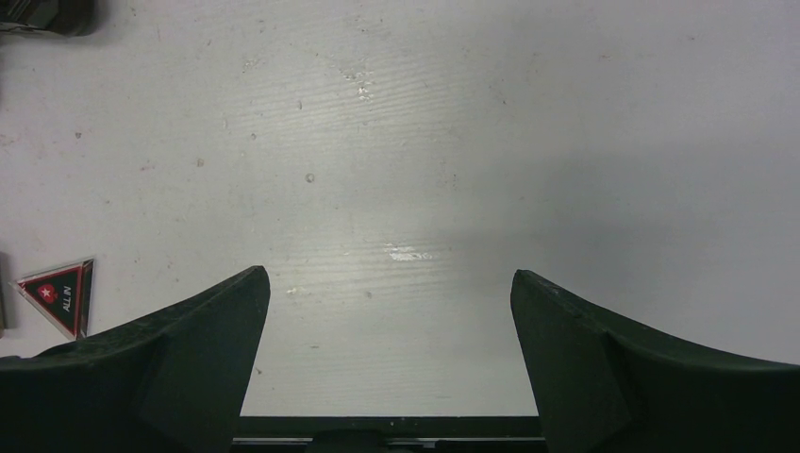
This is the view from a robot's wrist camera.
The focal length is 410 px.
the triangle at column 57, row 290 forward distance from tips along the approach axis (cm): 7.8
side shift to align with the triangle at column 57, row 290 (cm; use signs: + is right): -25.3
